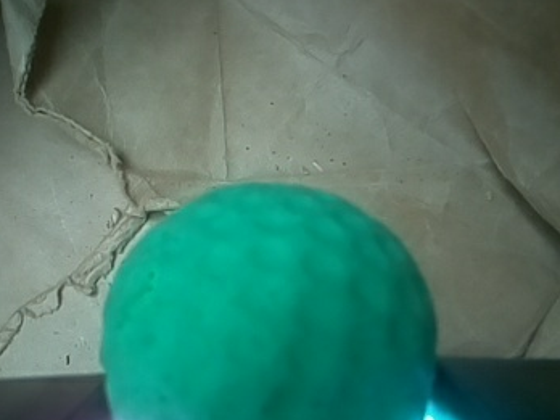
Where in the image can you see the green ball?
(266, 385)

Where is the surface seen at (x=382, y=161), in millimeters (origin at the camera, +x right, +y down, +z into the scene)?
(25, -12, 131)

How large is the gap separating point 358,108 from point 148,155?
5.4cm

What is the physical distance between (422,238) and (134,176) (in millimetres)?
70

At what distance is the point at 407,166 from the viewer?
0.429ft

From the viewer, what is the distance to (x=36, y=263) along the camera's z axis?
0.420ft

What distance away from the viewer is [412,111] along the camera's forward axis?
134 mm

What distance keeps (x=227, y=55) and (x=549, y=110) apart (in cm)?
7.8

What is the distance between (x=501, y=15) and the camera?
110 mm

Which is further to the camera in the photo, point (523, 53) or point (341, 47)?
point (341, 47)

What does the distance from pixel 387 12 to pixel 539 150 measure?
0.158 feet

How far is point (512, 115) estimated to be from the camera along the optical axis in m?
0.118

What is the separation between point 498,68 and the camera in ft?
0.388

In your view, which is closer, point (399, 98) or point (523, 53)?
point (523, 53)

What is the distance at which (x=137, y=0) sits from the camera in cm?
14.0

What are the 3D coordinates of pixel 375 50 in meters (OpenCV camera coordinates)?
(0.024, -0.040, 0.135)

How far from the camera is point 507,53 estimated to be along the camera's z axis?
0.115 meters
